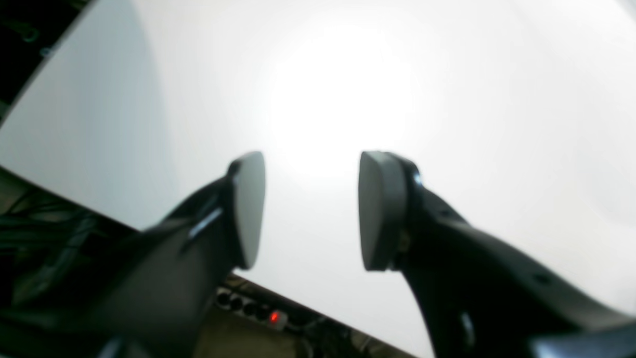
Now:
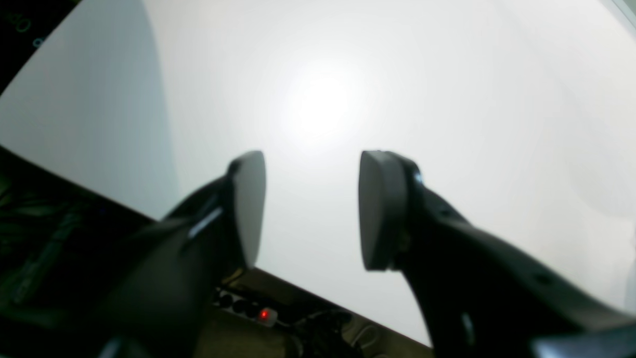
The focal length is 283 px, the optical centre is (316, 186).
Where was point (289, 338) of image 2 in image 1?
[299, 341]
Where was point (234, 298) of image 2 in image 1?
[245, 301]
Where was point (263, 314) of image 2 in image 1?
[274, 317]
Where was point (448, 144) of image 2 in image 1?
[454, 151]
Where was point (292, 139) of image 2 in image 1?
[294, 151]
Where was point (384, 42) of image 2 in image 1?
[388, 48]
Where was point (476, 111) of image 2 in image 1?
[484, 116]
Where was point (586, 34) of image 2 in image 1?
[602, 31]
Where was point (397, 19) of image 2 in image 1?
[401, 24]
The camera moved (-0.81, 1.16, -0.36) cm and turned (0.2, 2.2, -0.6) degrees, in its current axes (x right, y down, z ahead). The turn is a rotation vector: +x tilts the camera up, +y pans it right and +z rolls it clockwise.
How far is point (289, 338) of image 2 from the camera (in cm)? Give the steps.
Same point in image 1: (299, 341)
Lens distortion: small
With the camera's turn undone = (299, 341) rotated by (-0.2, -2.2, 0.6) degrees = (286, 343)
Parallax in y = 343 - 338 = 5 px, too small to triangulate
Depth ≈ 89.5 cm
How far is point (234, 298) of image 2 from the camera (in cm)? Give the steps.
Same point in image 1: (245, 301)
Lens distortion: small
With the camera's turn undone = (245, 301) rotated by (-0.2, -2.2, 0.6) degrees = (232, 303)
Parallax in y = 303 - 298 = 5 px, too small to triangulate
Depth ≈ 81.1 cm
